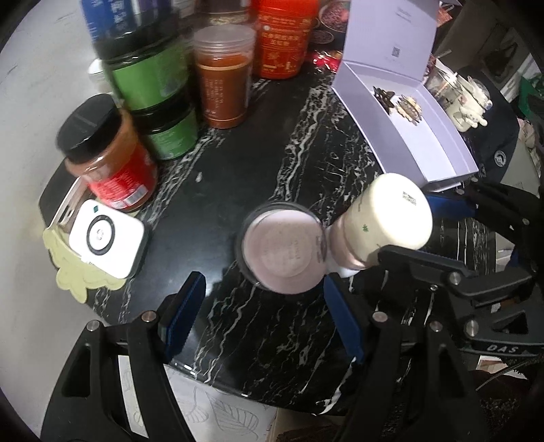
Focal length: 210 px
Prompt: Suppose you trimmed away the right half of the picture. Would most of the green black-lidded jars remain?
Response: yes

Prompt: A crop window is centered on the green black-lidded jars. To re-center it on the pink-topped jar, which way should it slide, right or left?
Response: right

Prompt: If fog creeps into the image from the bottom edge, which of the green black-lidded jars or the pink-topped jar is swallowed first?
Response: the pink-topped jar

